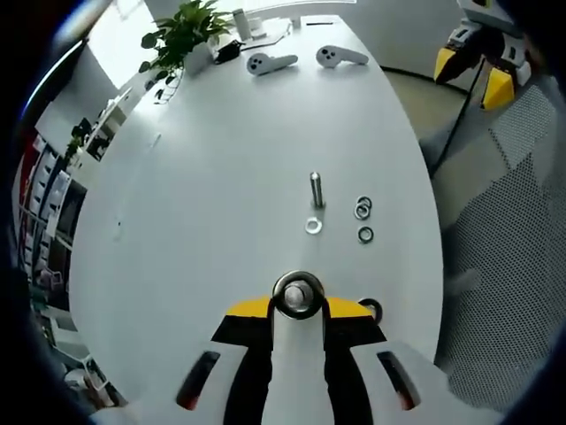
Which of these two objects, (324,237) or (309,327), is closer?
(309,327)

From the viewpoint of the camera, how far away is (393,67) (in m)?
1.629

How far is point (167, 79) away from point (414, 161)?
76.6cm

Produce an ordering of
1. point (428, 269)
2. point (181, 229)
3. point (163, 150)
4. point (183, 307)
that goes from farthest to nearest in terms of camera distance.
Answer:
point (163, 150), point (181, 229), point (183, 307), point (428, 269)

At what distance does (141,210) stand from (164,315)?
21.2 centimetres

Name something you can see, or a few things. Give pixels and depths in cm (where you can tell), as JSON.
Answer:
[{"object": "potted plant", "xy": [182, 34]}, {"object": "upright threaded stud", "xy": [299, 291], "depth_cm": 13.0}]

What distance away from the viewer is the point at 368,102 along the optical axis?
0.935 feet

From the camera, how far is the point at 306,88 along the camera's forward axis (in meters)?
0.326

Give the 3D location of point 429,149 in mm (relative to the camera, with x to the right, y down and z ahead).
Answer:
(204, -102, 223)

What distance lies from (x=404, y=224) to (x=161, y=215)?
368 millimetres

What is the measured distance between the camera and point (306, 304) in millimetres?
126

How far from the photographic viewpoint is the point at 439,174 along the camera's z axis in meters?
0.214

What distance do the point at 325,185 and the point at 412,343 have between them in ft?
0.731

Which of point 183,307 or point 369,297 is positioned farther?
point 183,307

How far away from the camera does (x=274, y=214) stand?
8.96 inches

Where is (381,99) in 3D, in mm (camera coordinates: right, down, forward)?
(164, -224, 285)

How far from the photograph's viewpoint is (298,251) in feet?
0.677

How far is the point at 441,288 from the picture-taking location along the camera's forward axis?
0.160 m
